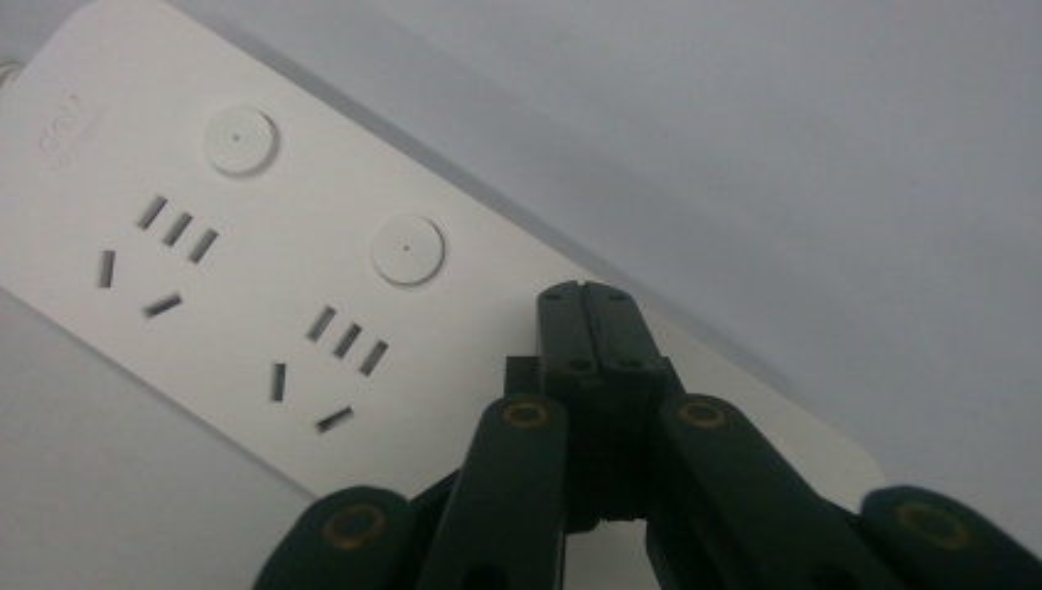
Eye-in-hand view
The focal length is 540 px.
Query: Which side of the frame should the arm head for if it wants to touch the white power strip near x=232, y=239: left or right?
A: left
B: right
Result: A
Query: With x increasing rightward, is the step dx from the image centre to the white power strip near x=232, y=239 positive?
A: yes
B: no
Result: B
